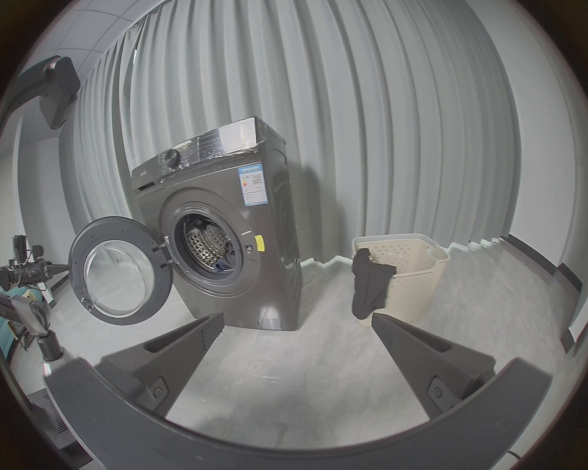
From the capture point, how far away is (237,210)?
1.507 feet

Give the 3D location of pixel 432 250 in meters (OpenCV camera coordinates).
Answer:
(0.619, 0.074, 0.577)

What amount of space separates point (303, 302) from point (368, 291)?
18.07 inches

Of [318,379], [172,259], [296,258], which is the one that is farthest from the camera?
[296,258]

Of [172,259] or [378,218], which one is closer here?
[172,259]

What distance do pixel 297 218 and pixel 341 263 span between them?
0.482 metres

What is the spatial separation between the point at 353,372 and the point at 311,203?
910 mm

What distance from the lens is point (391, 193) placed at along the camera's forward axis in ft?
3.117

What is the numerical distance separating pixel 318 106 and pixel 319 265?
1.050 m

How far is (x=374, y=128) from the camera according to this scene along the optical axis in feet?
2.558

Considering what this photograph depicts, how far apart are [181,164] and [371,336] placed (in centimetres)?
98.7

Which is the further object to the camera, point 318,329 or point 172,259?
point 318,329

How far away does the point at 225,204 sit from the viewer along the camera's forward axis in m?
0.460

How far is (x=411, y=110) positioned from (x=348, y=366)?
4.507ft

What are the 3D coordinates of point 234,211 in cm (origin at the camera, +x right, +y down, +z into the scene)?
(-18.5, -7.1, 46.4)

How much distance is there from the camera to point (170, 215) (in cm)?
51.2

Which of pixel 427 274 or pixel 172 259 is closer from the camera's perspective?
pixel 427 274

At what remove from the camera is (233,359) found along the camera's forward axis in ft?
1.855

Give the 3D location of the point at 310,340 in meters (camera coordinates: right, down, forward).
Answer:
(0.070, 0.477, 0.635)

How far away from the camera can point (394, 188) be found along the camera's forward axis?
0.939 m

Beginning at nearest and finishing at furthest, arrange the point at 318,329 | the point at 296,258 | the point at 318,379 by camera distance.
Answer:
the point at 318,379 → the point at 318,329 → the point at 296,258

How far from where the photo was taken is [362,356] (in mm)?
519

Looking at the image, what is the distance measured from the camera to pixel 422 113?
0.689 meters
